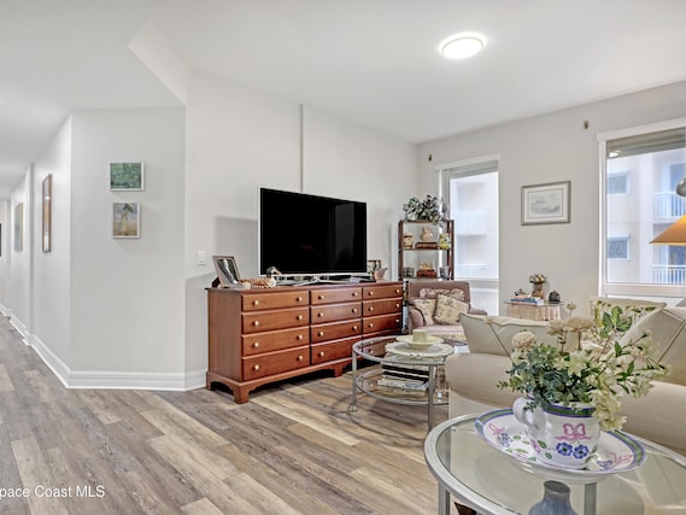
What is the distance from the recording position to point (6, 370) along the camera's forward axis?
379 centimetres

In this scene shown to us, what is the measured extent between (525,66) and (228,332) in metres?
3.30

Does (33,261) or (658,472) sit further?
(33,261)

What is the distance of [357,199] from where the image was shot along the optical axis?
4871 millimetres

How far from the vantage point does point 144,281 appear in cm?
337

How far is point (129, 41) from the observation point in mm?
2419

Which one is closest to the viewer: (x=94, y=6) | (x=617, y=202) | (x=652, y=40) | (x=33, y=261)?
(x=94, y=6)

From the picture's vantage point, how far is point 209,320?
3419 millimetres

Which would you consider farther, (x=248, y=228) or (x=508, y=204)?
(x=508, y=204)

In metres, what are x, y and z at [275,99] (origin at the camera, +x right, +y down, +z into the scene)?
(-0.68, -1.59, 3.99)

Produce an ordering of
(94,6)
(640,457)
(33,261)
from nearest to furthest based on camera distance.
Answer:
(640,457)
(94,6)
(33,261)

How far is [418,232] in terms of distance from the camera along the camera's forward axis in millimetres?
5434

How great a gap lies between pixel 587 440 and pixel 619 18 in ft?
9.61

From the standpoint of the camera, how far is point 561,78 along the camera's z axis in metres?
3.68

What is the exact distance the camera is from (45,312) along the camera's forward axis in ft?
14.1

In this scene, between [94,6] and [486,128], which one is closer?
[94,6]

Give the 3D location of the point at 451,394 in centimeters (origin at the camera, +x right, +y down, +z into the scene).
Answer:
(57, 73, 214)

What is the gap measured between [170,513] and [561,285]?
4207 millimetres

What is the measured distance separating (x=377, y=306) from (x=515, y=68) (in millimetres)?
2496

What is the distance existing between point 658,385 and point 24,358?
5458mm

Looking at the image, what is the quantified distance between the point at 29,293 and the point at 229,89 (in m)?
3.91

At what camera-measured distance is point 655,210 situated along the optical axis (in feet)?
13.2

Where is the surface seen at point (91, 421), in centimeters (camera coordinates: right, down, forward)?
(-169, 110, 262)
